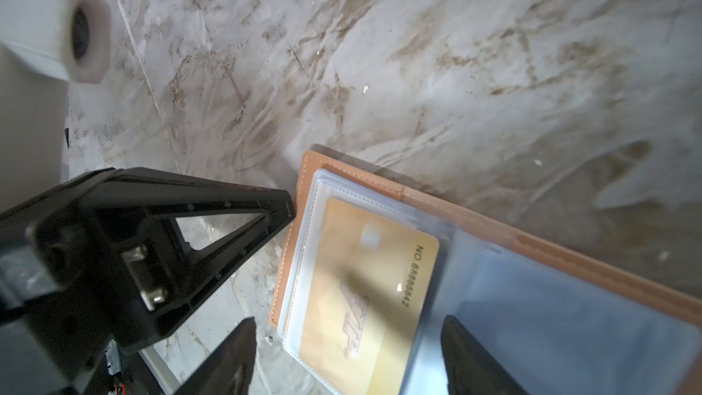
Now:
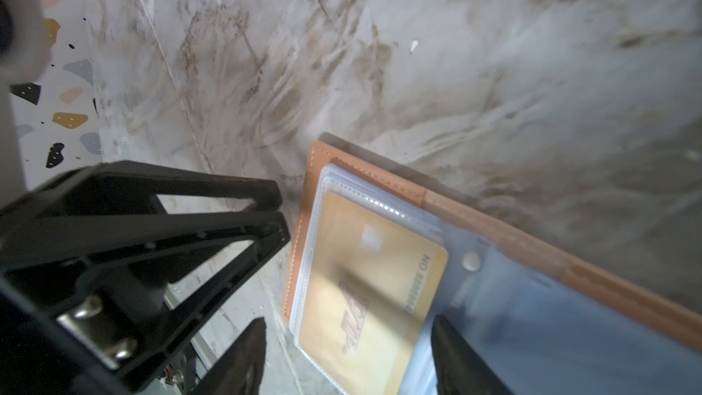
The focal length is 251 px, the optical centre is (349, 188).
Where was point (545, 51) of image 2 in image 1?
[450, 95]
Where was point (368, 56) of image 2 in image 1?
[332, 96]
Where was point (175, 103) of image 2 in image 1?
[159, 133]
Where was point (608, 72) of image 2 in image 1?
[487, 110]
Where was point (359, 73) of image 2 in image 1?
[325, 108]
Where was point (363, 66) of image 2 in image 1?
[329, 103]
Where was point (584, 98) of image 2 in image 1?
[475, 127]
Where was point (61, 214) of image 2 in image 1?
moved
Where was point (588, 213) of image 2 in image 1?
[486, 206]
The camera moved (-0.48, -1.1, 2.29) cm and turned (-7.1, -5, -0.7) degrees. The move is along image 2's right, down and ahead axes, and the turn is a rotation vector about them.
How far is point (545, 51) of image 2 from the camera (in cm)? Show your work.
Same point in image 1: (450, 95)
Lens distortion: small, but non-square pixels can throw off triangulation
Depth ≈ 6.9 cm
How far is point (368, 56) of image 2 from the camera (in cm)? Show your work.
Same point in image 1: (332, 96)
Lens distortion: small, but non-square pixels can throw off triangulation
Depth ≈ 10.2 cm
